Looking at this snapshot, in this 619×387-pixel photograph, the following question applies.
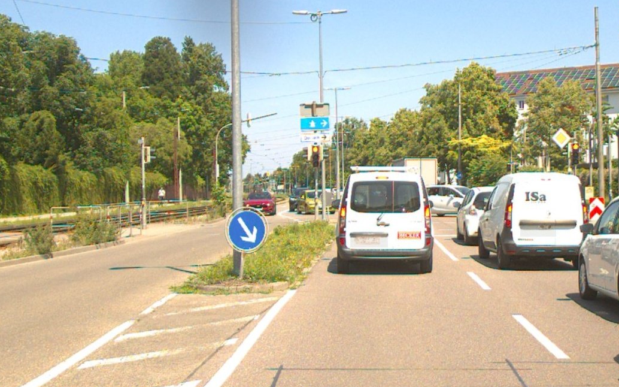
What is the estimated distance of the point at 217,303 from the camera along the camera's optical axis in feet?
43.3

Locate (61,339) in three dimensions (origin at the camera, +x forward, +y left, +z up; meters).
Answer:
(10.41, 2.58, -1.46)

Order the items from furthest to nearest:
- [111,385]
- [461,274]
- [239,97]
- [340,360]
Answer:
[461,274] → [239,97] → [340,360] → [111,385]

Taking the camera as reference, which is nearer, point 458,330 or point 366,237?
point 458,330

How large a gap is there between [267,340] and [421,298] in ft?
13.6

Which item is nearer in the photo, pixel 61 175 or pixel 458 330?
pixel 458 330

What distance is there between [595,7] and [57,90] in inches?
1729

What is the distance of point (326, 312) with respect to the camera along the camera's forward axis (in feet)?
39.3

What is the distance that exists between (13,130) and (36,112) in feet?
14.4

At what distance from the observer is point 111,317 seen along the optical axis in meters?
12.0

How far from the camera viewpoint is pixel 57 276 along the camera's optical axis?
18756 millimetres

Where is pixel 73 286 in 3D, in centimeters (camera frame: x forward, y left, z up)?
(1641, 387, -145)

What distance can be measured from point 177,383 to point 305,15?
34674mm

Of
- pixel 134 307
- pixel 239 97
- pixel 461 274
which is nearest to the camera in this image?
pixel 134 307

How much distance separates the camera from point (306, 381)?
7.72 m

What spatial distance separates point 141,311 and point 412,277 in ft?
18.1

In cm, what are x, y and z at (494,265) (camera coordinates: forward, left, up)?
(1904, -369, -136)

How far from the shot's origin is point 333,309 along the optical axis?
12.3 metres

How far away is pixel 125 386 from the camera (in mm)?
7708

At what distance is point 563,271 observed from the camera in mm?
17352

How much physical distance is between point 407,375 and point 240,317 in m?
4.20

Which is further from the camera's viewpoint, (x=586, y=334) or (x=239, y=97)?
(x=239, y=97)

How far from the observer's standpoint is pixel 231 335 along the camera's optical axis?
10326mm
